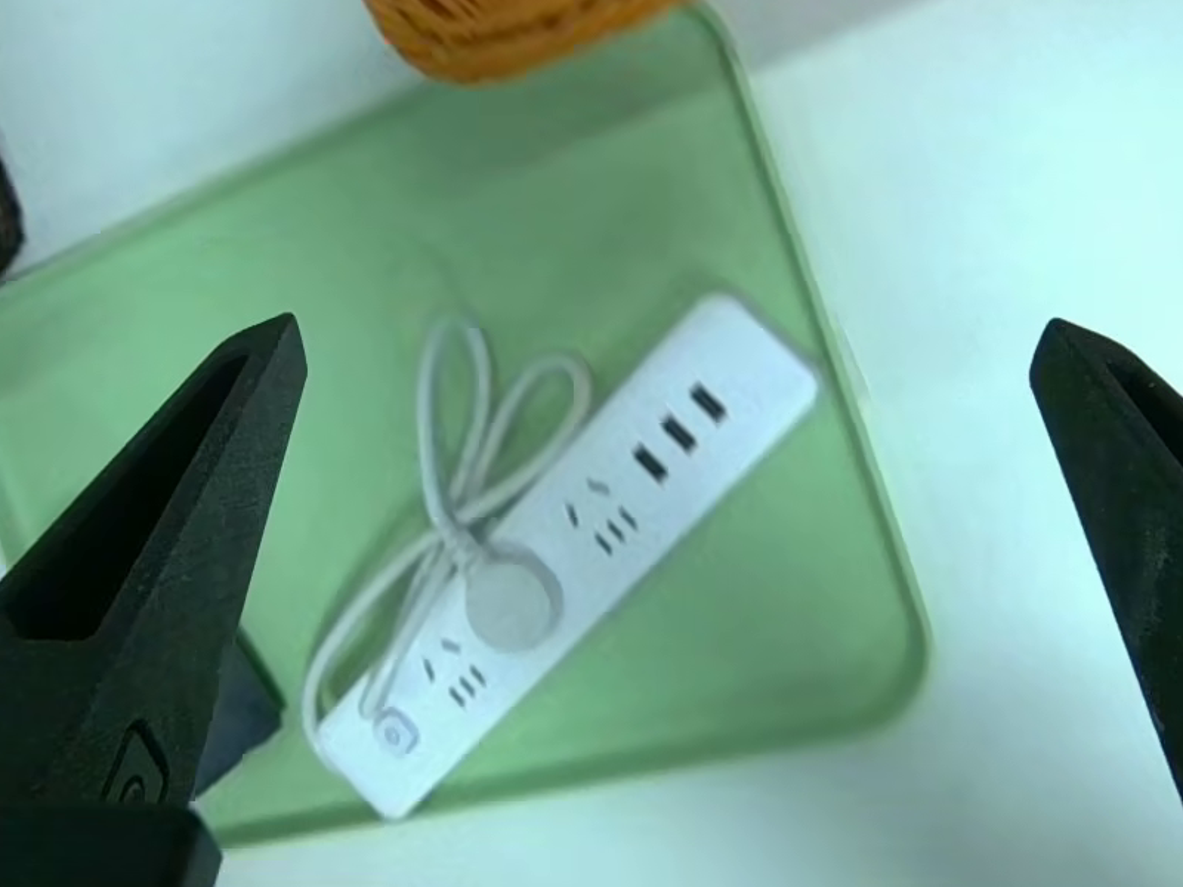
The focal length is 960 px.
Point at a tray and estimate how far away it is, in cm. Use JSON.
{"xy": [544, 204], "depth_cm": 34.9}
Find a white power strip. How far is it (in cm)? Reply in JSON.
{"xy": [714, 396], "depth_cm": 30.7}
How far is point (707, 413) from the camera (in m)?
0.308
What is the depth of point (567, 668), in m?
0.369
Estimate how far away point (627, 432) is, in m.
0.317
